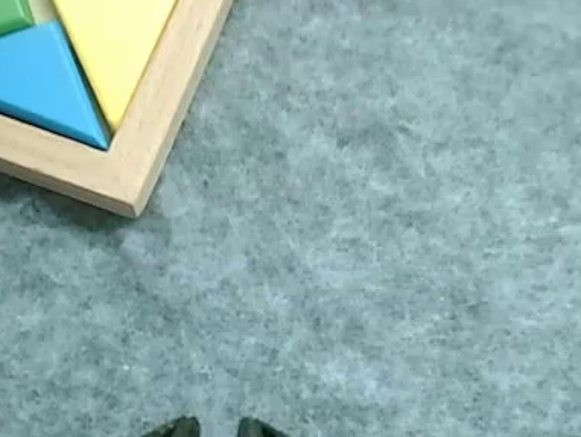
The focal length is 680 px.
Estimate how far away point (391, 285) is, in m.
0.152
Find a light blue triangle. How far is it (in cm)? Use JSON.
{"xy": [22, 75], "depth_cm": 15.1}
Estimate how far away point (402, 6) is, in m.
0.170
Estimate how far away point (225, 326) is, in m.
0.149
